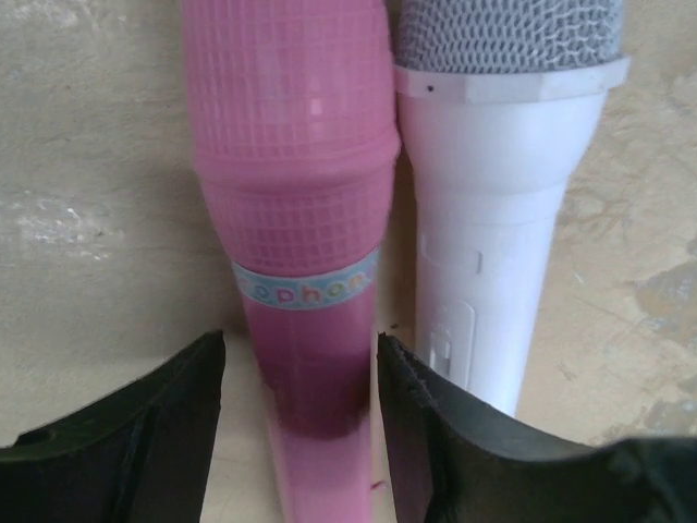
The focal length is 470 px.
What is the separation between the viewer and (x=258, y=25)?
79 mm

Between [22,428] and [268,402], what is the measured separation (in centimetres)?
8.3

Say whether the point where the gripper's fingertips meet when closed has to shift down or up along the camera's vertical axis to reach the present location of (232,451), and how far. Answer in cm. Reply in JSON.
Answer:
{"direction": "down", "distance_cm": 4.5}

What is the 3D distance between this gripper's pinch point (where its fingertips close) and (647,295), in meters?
0.14

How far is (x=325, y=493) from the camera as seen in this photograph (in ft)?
0.48

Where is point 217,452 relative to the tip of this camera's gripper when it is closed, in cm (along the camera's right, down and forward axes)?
(-3.3, 4.4, 2.1)

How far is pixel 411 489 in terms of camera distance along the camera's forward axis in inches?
3.57

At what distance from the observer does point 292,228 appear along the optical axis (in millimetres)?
94

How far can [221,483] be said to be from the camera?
175 millimetres

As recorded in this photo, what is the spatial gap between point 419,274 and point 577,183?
0.07 meters

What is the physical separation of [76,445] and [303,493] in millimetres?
101

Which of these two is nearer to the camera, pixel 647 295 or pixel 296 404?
pixel 296 404

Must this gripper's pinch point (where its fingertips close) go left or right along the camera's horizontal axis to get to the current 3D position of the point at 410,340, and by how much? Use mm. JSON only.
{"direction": "right", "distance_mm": 37}

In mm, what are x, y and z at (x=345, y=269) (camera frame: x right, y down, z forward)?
(-1, 2, 104)

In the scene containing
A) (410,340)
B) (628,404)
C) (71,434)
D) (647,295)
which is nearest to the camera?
(71,434)

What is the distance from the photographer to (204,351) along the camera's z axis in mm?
120

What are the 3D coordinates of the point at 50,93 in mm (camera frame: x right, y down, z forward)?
(-71, -40, 107)

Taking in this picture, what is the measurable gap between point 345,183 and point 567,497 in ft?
0.21

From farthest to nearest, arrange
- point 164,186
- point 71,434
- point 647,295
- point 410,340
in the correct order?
1. point 647,295
2. point 410,340
3. point 164,186
4. point 71,434

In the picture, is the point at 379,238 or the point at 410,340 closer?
the point at 379,238

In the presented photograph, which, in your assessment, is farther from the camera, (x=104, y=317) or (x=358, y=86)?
(x=104, y=317)

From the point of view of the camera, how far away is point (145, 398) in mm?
89

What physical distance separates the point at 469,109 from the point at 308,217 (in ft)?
0.13

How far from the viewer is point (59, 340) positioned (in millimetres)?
134

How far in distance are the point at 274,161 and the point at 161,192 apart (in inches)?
2.05

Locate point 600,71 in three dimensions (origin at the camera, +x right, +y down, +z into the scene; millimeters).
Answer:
(46, -35, 88)

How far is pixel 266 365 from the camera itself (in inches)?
4.86
